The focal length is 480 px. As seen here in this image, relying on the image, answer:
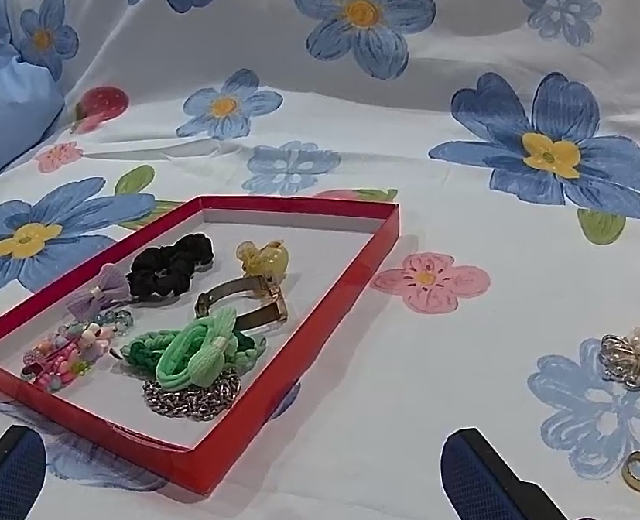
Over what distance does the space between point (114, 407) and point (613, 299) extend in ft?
1.092

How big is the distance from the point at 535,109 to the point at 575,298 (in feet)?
1.125

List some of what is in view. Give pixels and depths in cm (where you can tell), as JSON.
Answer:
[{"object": "shallow red tray", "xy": [307, 340], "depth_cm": 25.2}, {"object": "chain", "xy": [192, 398]}]

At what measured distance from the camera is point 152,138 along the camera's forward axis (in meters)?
0.620

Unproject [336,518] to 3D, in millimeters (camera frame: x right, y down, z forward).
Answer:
(9, 99, 165)

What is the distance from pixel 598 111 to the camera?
0.523 meters

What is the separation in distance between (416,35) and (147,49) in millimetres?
395

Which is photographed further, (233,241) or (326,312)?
(233,241)

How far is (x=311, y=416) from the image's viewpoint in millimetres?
222

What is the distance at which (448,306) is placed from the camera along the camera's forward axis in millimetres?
305

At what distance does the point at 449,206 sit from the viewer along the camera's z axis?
421mm

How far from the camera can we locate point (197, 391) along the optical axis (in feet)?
0.760

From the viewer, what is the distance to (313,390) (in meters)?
0.240

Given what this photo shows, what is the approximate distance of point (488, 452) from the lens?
0.097 m

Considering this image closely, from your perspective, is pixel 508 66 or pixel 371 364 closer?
pixel 371 364

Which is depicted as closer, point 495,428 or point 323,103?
point 495,428

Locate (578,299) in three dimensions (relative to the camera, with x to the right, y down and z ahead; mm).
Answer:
(182, 24, 297)

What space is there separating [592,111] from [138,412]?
0.606 metres
